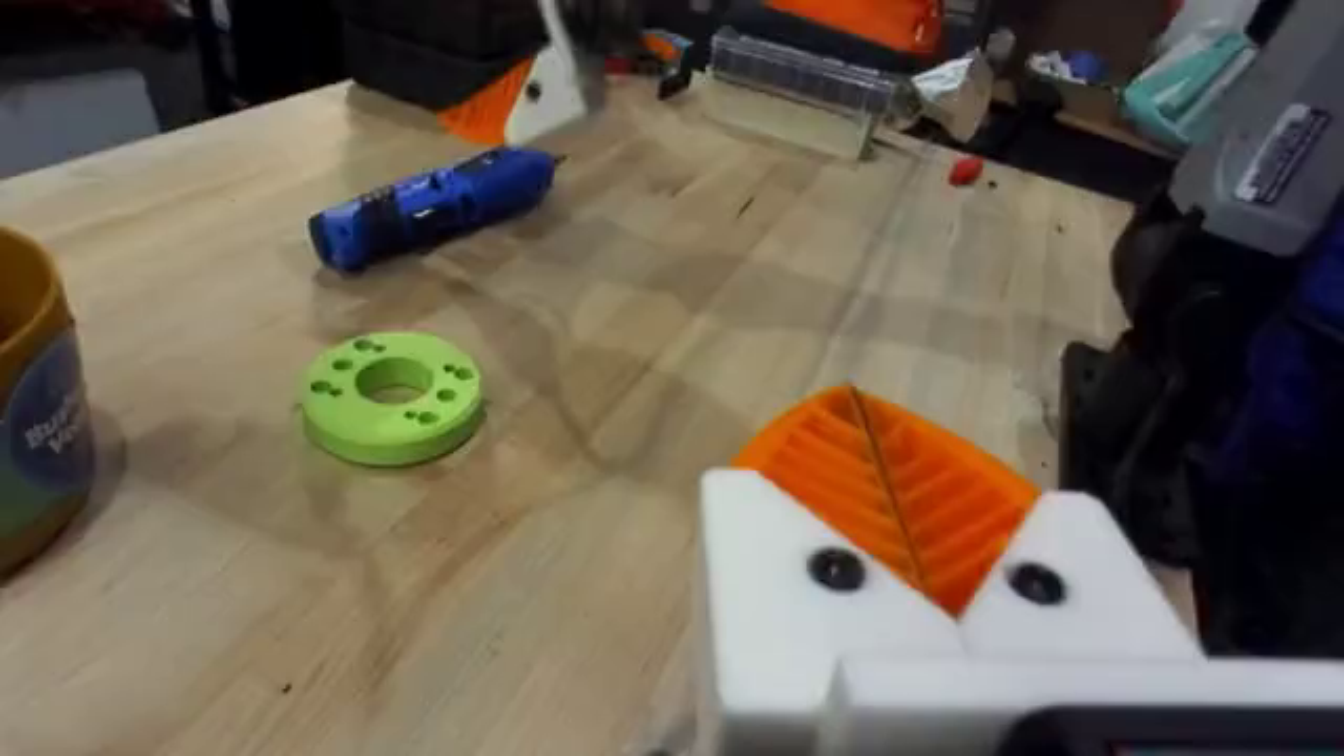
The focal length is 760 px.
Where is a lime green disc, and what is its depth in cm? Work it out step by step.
Position in the image: (393, 408)
Edge pixels: (303, 399), (481, 399)
Size in the image = 481 - 303 = 178 px
Real size ≈ 8.4 cm
Distance from the camera = focal length · real size / size in the image = 760 · 8.4 / 178 = 35.9 cm
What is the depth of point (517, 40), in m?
0.714
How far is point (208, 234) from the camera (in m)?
0.506
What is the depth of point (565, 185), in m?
0.654
